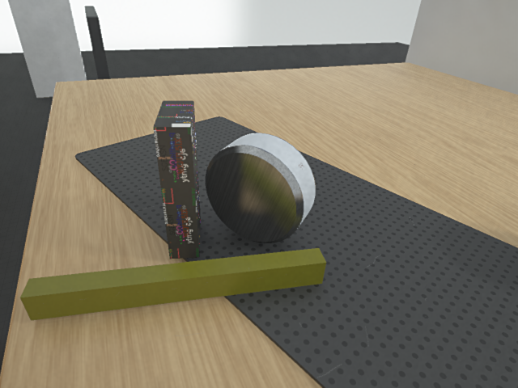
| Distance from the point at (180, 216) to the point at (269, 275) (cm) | 7.5 |
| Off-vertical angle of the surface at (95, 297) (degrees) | 0 |
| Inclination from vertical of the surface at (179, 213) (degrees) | 0 |
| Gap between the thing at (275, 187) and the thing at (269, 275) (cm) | 1.7 |
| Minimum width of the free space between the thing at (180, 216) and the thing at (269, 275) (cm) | 2.5 |
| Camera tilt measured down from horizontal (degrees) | 32 |
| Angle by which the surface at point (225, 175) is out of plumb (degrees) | 0 |
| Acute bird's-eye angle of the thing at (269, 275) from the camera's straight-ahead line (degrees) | 77 |
